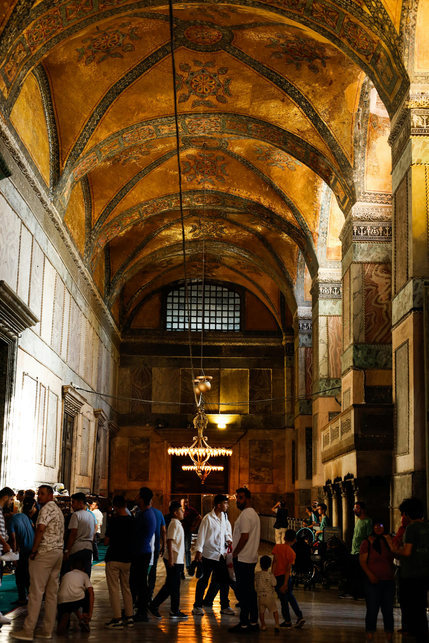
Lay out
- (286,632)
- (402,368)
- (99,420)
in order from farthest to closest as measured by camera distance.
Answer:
(99,420), (402,368), (286,632)

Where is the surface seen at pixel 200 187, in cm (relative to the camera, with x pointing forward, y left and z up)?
(1983, 39, 366)

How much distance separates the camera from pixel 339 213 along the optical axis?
18.1 m

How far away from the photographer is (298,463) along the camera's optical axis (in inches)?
866

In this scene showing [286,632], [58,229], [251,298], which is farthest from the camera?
[251,298]

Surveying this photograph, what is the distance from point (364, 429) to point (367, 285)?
126 inches

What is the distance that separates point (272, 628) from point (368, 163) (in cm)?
947

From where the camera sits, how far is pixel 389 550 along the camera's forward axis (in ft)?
20.5

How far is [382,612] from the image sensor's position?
249 inches

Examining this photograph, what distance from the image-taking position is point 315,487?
18.1 m

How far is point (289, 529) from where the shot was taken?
7711 mm

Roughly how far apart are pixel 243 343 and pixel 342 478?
14064 millimetres

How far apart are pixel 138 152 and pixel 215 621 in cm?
1220

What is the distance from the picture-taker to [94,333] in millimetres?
21391

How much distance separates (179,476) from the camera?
26.6 m

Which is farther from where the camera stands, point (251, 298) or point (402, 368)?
point (251, 298)

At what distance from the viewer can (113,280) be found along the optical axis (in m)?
23.3

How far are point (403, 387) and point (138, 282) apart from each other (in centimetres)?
1773

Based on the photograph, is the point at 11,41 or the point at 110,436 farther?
the point at 110,436

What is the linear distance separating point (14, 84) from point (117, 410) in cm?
1624

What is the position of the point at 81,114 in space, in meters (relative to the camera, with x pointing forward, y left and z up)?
(14.86, 2.71, 4.23)

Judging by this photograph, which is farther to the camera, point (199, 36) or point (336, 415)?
point (336, 415)

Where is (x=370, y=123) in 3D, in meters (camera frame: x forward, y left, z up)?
(13.91, -2.98, 3.79)
